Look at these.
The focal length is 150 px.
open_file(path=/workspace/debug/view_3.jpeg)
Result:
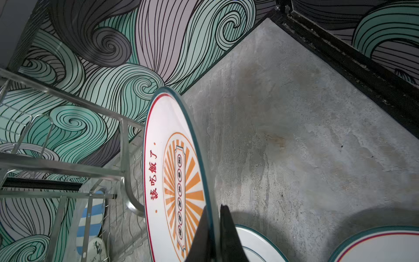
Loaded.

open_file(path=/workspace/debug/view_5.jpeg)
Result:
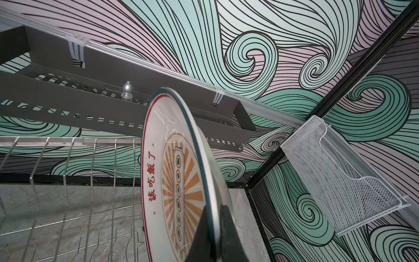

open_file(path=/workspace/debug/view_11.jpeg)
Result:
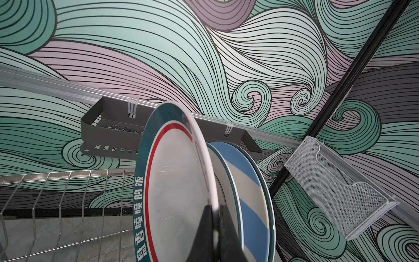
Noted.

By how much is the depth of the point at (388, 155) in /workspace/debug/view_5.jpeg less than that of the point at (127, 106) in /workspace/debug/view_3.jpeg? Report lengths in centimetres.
18 centimetres
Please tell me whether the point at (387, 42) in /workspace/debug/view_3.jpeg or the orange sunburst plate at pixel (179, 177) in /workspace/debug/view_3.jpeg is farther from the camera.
The point at (387, 42) in /workspace/debug/view_3.jpeg
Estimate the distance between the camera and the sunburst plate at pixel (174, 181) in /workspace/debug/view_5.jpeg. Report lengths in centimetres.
~16 centimetres
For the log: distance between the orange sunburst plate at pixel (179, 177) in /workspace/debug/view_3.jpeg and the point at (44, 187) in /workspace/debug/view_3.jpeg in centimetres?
~99 centimetres
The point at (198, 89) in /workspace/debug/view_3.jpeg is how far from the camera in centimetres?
~48 centimetres
